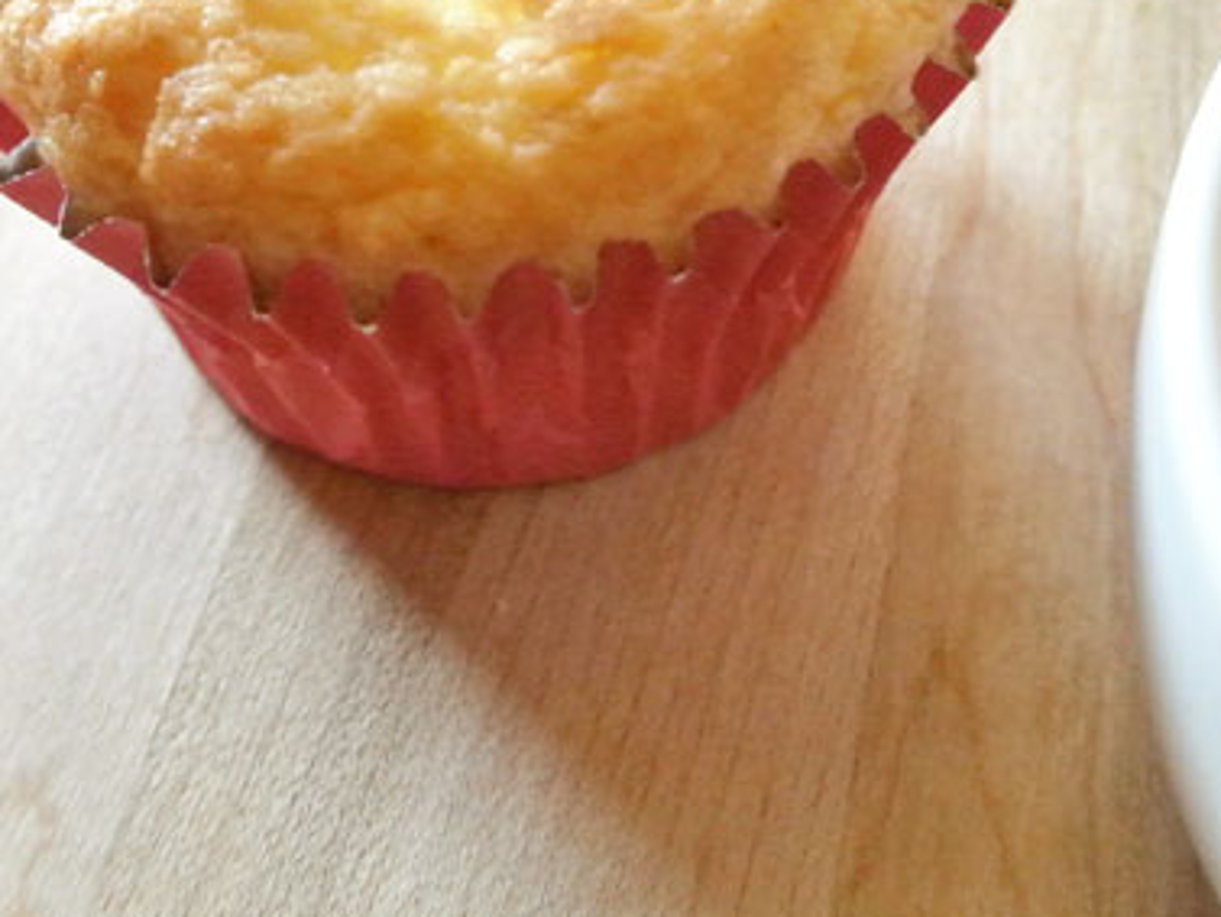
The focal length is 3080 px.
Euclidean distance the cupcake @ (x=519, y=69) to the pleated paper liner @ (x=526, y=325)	1.6 cm
